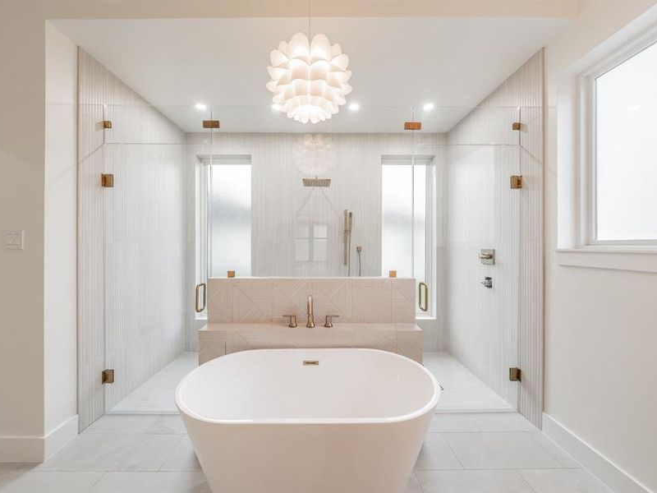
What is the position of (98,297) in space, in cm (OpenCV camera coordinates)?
(-159, 35, 243)

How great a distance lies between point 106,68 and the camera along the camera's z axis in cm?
254

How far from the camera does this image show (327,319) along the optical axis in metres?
2.49

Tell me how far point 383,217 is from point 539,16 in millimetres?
1470

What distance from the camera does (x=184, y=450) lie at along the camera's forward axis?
6.96 ft

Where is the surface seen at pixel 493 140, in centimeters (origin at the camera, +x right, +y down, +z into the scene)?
(119, -76, 260)

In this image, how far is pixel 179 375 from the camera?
2.84 metres

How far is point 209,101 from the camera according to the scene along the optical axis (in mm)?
3081

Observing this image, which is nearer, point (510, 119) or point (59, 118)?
point (59, 118)

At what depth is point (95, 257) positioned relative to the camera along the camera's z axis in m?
2.40

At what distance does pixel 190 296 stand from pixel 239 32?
5.88 feet

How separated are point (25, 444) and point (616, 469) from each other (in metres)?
3.17

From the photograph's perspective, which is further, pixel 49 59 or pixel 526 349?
pixel 526 349

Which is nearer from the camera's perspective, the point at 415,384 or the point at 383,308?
the point at 415,384

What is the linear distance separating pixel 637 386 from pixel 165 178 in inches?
118

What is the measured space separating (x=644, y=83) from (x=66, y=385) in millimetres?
3657

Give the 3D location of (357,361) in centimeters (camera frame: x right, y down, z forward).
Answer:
(19, 75, 233)

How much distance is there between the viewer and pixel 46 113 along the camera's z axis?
2.02 metres

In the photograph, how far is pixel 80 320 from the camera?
229cm

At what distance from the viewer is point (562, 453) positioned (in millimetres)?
2133

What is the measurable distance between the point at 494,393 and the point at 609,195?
1556mm
